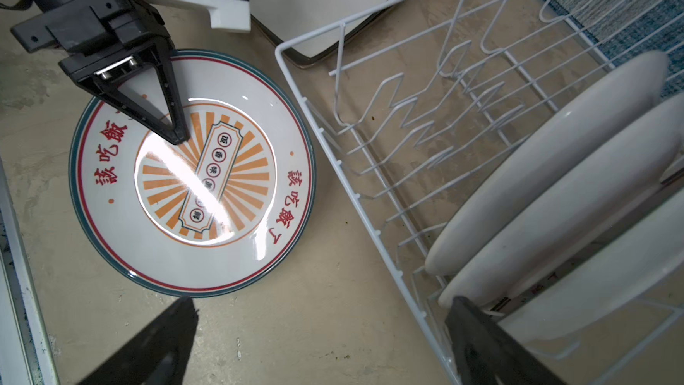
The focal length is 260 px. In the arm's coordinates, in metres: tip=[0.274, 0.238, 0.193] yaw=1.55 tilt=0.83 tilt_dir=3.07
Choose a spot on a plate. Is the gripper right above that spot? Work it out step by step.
Plate: at (624, 94)
Spot straight below the gripper: (310, 287)
Gap right in the image: about 0.147 m
Gap up in the image: about 0.088 m
Image right, in the arm's axes = (cos(yaw), sin(yaw)) = (cos(1.55), sin(1.55)) = (0.021, 1.000)
Image up, in the arm's axes = (-sin(yaw), cos(yaw)) = (-1.000, 0.021)
Move = gap right * image right + gap up * image up = 0.147 * (0.021, 1.000) + 0.088 * (-1.000, 0.021) = (-0.085, 0.149) m
New position = tip + move = (0.274, 0.238) + (-0.085, 0.149) = (0.189, 0.387) m
Distance to move = sqrt((-0.085)^2 + 0.149^2) = 0.172 m
Lined up (within 0.02 m)? 0.172 >= 0.02, so no
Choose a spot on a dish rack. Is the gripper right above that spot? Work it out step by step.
Dish rack: at (477, 55)
Spot straight below the gripper: (310, 287)
Gap right in the image: about 0.223 m
Gap up in the image: about 0.269 m
Image right, in the arm's axes = (cos(yaw), sin(yaw)) = (cos(1.55), sin(1.55)) = (0.021, 1.000)
Image up, in the arm's axes = (-sin(yaw), cos(yaw)) = (-1.000, 0.021)
Move = gap right * image right + gap up * image up = 0.223 * (0.021, 1.000) + 0.269 * (-1.000, 0.021) = (-0.264, 0.229) m
New position = tip + move = (0.274, 0.238) + (-0.264, 0.229) = (0.010, 0.467) m
Distance to move = sqrt((-0.264)^2 + 0.229^2) = 0.349 m
Lined up (within 0.02 m)? 0.349 >= 0.02, so no
